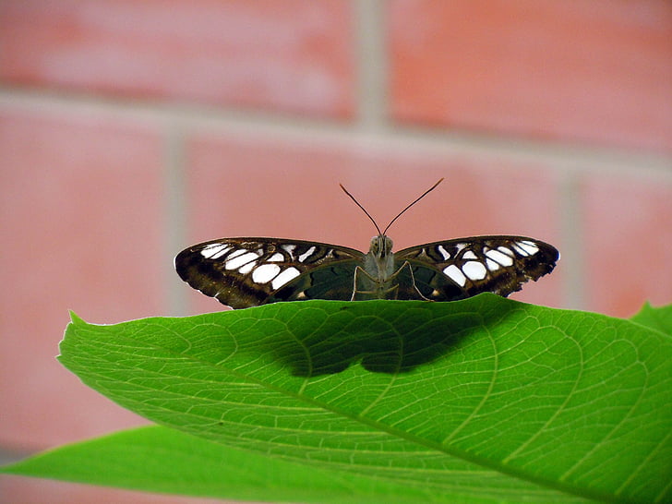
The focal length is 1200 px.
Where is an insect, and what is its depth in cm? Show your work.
Location: (363, 270)
Opposite edges: (177, 273), (557, 259)
Apparent size = √((557 - 177)² + (273 - 259)²) = 380 px
Physical size ≈ 9.5 cm
Depth = focal length × physical size / apparent size = 1200 × 9.5 / 380 = 30.0 cm
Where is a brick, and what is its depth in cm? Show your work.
Location: (376, 180)
Opposite edges: (187, 183), (556, 210)
Apparent size = √((556 - 187)² + (210 - 183)²) = 370 px
Physical size ≈ 16.5 cm
Depth = focal length × physical size / apparent size = 1200 × 16.5 / 370 = 53.5 cm
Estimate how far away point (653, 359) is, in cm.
20.5
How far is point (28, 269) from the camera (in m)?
0.490
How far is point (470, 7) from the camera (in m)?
0.581
